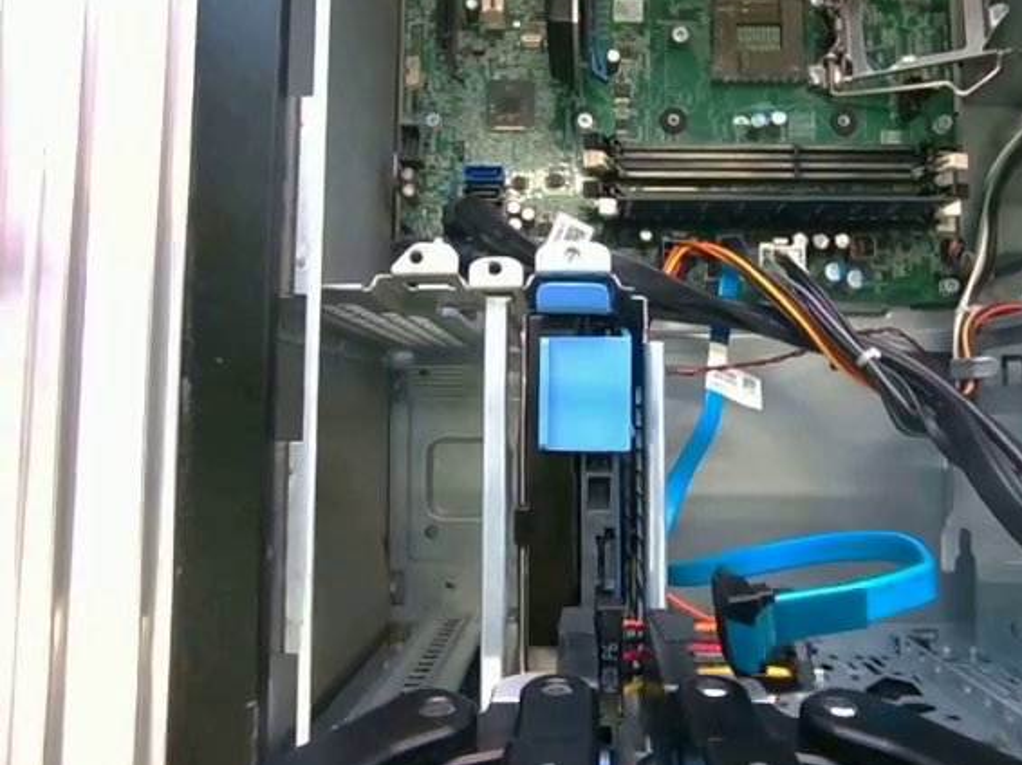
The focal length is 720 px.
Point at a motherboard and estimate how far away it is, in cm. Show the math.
Position in the image: (620, 82)
Edge pixels: (403, 115), (956, 115)
Apparent span = 956 − 403 = 553 px
Physical span ≈ 24.2 cm
Distance from the camera = focal length × physical span ÷ apparent span = 720 × 24.2 ÷ 553 = 31.5 cm
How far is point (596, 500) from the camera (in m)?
0.166
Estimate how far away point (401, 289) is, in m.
0.177
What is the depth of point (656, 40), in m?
0.316
